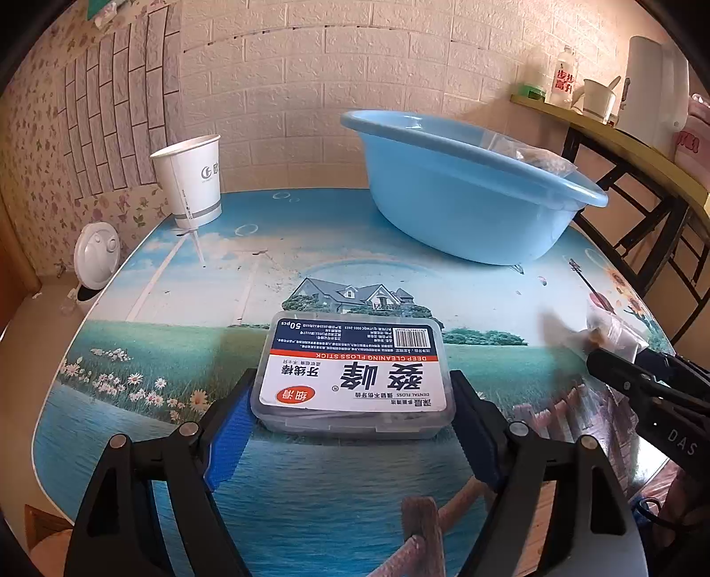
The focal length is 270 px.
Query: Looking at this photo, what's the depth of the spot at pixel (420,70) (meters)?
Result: Around 0.471 m
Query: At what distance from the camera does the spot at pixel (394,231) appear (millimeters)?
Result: Around 236 mm
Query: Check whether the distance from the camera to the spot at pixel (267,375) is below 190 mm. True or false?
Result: True
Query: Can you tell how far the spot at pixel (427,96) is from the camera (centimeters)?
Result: Around 52.2 cm
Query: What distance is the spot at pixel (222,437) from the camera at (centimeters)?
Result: Around 6.9 cm
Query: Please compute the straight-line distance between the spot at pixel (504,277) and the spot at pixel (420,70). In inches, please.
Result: Around 23.8 in
